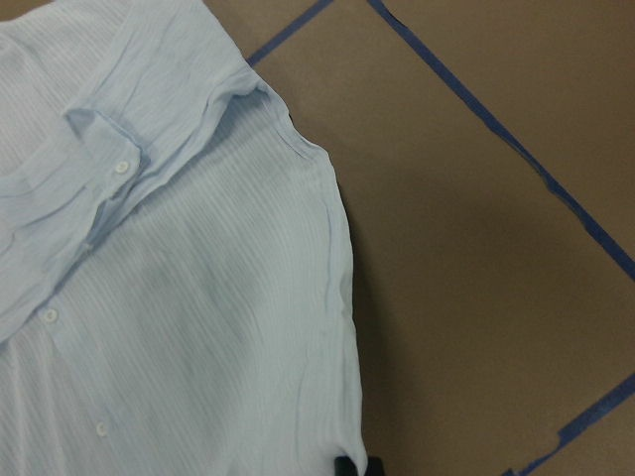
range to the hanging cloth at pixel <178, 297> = 0.396m
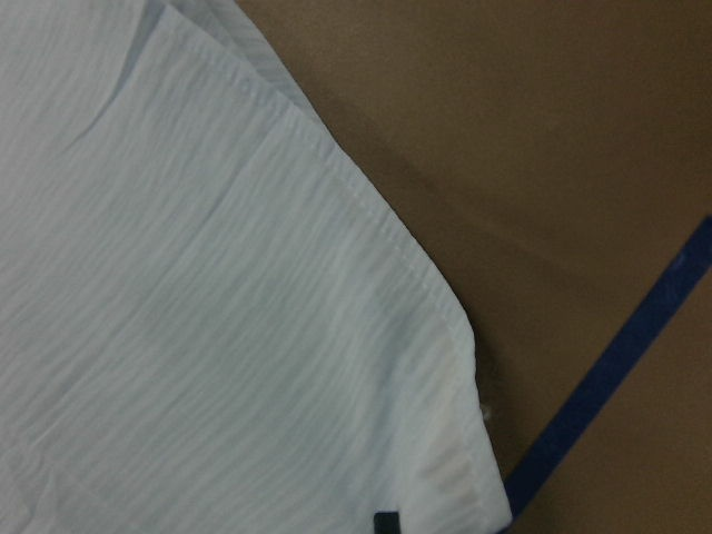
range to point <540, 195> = 0.169m
